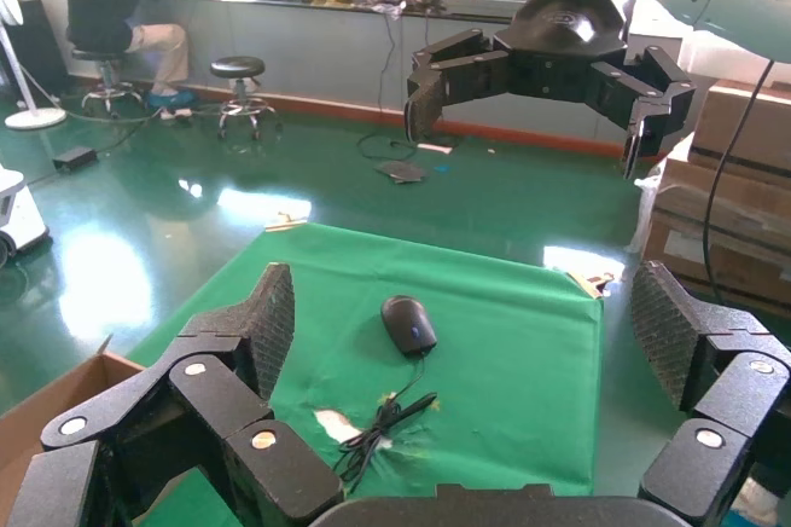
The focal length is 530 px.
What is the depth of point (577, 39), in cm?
33.5
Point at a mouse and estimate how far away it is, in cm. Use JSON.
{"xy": [408, 324], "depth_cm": 71.6}
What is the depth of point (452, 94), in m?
0.341
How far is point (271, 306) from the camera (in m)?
0.137
